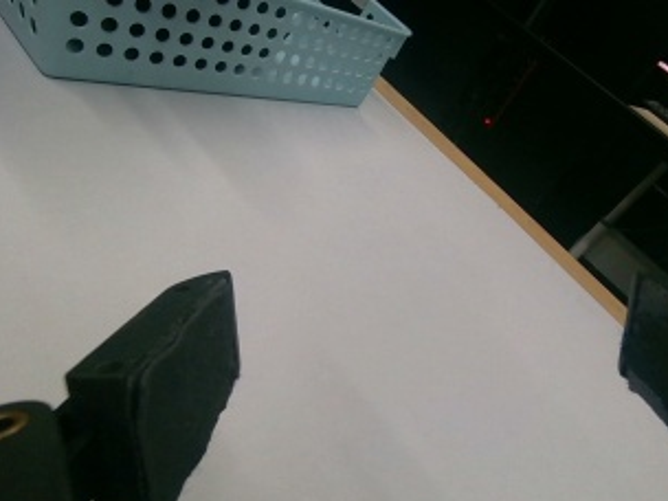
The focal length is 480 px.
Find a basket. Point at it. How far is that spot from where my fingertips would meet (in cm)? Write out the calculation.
Where the fingertips would meet: at (428, 291), depth ≈ 11.2 cm
Basket: at (293, 49), depth ≈ 35.5 cm
Ahead = object depth - fingertip depth = 35.5 - 11.2 = 24.3 cm
Right of the fingertips ≈ -8.1 cm
Down from the fingertips ≈ -16.6 cm
Distance = √(ahead² + right² + down²) = √(24.3² + (-8.1)² + (-16.6)²) = 30.5 cm
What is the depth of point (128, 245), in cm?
21.3
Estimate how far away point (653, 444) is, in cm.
31.7
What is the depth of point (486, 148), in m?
2.039
